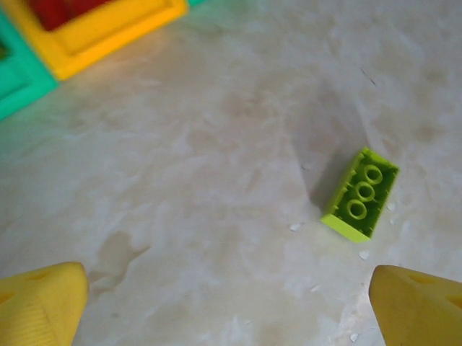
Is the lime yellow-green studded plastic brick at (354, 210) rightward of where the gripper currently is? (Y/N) Y
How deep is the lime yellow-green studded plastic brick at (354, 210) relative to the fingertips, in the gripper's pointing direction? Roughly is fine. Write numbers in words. four inches
